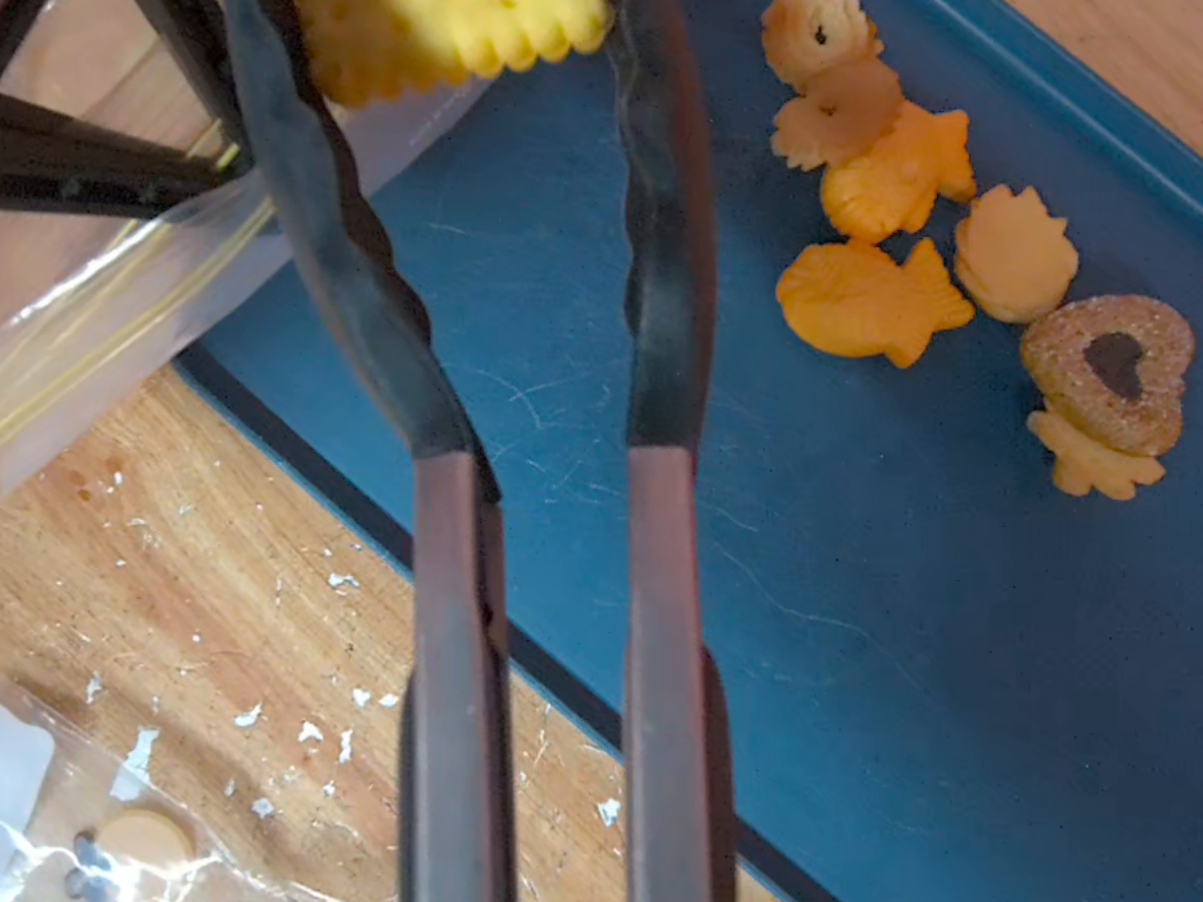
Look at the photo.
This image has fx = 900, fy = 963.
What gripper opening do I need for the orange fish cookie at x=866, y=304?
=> 3.3 cm
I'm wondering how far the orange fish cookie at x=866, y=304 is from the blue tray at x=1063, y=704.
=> 13.2 cm
